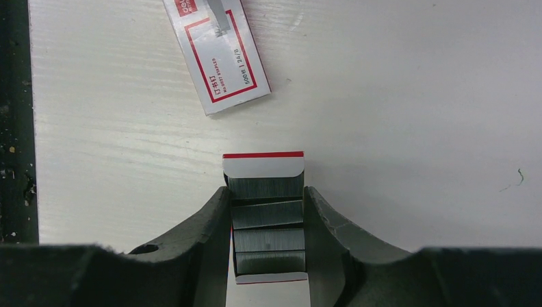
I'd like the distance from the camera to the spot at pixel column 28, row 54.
About 18.7 cm.
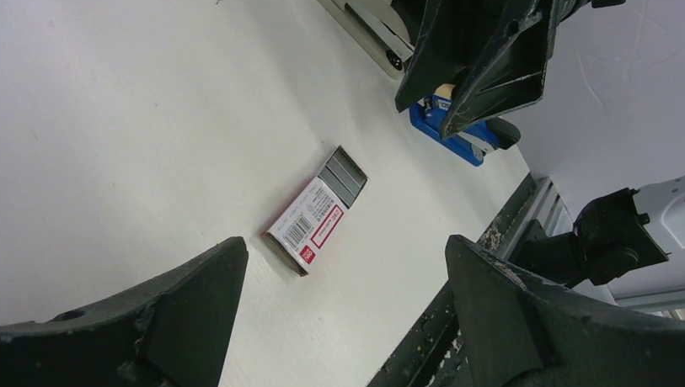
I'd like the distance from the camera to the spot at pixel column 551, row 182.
About 72.5 cm.
